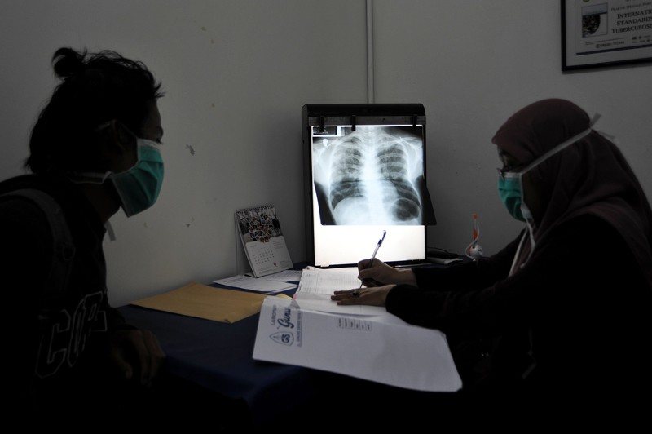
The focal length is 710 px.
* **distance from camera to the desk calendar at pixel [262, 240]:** 6.7 ft.
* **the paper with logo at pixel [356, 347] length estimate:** 1.2 ft.
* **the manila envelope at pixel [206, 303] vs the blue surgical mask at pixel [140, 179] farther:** The manila envelope.
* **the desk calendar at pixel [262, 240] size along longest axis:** 0.6 ft.
